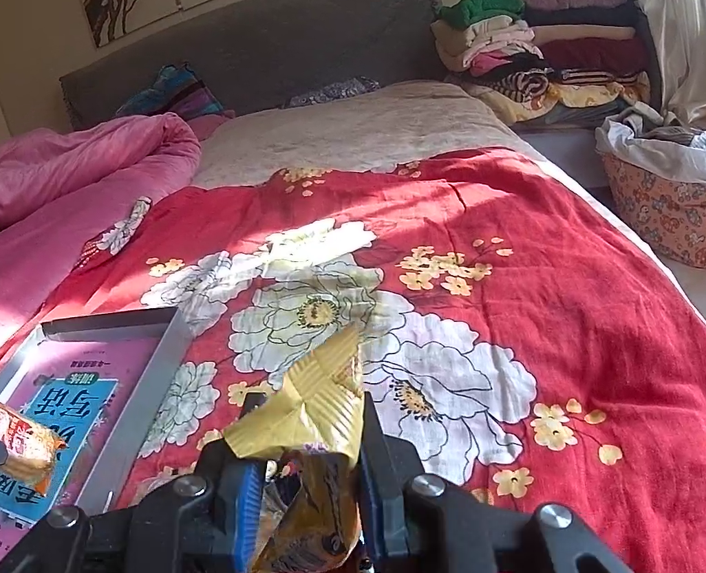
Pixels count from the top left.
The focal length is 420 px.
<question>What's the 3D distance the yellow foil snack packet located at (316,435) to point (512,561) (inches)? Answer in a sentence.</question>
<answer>The 3D distance between the yellow foil snack packet located at (316,435) and point (512,561) comes to 2.0 inches.</answer>
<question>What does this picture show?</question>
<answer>A black gripper holds a gold foil packet above a bed with a red floral cover, with a tray holding a book and another packet on the left.</answer>
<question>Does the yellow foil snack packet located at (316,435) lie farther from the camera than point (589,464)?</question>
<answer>No</answer>
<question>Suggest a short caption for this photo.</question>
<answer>Gripper lifting a snack packet over a bed</answer>
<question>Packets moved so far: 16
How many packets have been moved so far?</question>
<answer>So far, 16 packets have been moved.</answer>
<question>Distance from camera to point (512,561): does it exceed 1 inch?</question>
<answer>Yes</answer>
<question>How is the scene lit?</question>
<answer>Bright sunlight with patches of shadow.</answer>
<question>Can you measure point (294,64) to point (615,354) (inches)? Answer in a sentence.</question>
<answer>The real-world distance between point (294,64) and point (615,354) is approximately 78.3 inches.</answer>
